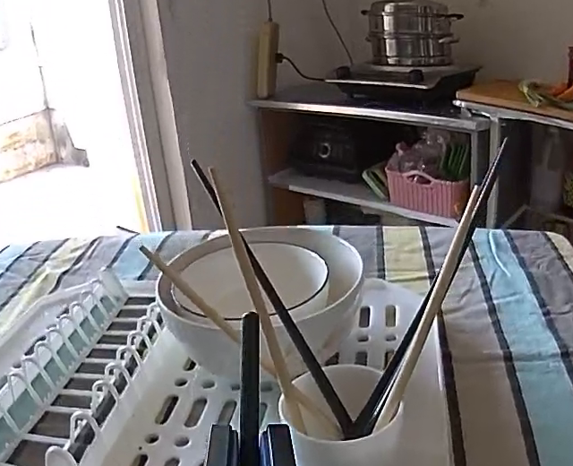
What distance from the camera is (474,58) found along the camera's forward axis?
1636 millimetres

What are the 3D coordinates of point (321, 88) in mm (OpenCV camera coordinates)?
(115, -457, 1701)

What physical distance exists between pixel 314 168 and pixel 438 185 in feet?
1.599

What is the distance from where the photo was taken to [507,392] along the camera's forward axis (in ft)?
1.253

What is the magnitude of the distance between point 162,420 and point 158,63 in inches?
49.87

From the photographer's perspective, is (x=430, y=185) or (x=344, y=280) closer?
(x=344, y=280)

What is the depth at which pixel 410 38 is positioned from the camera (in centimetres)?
143.9

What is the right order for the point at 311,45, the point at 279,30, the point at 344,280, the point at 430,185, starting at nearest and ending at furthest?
the point at 344,280
the point at 430,185
the point at 279,30
the point at 311,45

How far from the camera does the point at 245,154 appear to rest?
67.38 inches

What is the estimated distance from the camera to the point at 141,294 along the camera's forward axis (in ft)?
1.809

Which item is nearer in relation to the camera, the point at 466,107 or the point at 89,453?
the point at 89,453

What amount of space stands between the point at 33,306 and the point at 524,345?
1.575 feet

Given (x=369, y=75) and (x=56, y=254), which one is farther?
(x=369, y=75)

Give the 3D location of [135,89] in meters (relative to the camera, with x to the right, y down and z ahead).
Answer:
(-0.418, -0.415, 1.490)

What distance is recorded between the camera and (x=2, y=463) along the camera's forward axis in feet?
1.078

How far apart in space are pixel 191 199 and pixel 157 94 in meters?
0.326

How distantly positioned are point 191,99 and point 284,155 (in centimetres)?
40.5

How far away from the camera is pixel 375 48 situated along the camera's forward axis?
1.517 m

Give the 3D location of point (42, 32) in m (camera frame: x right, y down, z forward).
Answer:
(-1.312, -1.148, 2.706)

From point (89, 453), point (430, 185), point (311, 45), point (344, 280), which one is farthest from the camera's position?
point (311, 45)

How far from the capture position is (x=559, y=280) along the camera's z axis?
20.66 inches

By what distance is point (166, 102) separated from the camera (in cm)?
149.7

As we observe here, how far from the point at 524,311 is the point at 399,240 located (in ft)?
0.608
